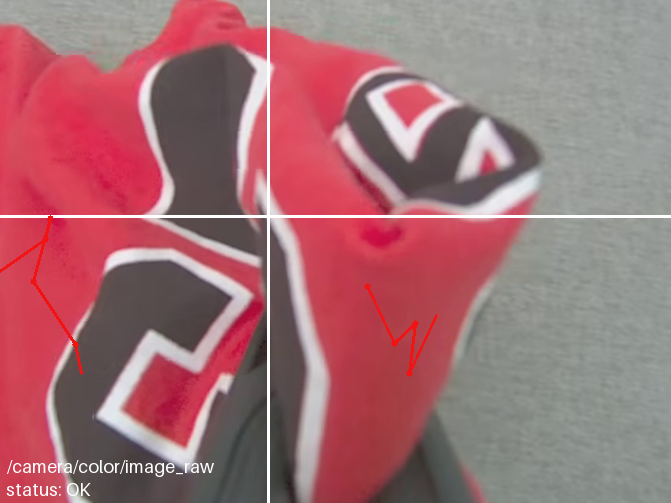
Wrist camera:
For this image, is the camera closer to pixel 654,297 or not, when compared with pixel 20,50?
No

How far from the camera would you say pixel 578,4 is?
26 centimeters

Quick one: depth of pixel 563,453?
20 centimeters

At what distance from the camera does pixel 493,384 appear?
20 centimeters

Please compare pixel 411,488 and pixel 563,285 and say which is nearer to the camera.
Pixel 411,488

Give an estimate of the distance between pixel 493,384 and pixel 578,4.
18 centimeters

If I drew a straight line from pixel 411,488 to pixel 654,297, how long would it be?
19 centimeters

